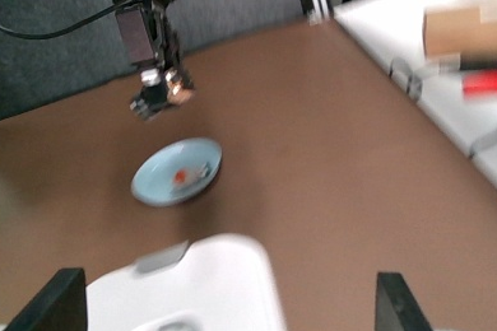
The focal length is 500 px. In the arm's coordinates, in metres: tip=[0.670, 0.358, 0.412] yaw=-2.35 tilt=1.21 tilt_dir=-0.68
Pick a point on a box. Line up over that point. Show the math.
Box: pixel (227, 285)
Spot straight below the gripper: below the picture
Offset right in the picture ≈ -0.103 m
Offset up in the picture ≈ 0.242 m
Picture right, in the arm's axes = (cos(yaw), sin(yaw)) = (cos(-2.35), sin(-2.35)) = (-0.703, -0.711)
Picture up, in the arm's axes = (-sin(yaw), cos(yaw)) = (0.711, -0.703)
Move = offset right × picture right + offset up × picture up = -0.103 × (-0.703, -0.711) + 0.242 × (0.711, -0.703) = (0.244, -0.097) m
Goal = tip + move = (0.670, 0.358) + (0.244, -0.097) = (0.914, 0.261) m
Distance to move = √(0.244² + (-0.097)²) = 0.263 m
Already lined up (within 0.02 m)? 0.263 ≥ 0.02, so no
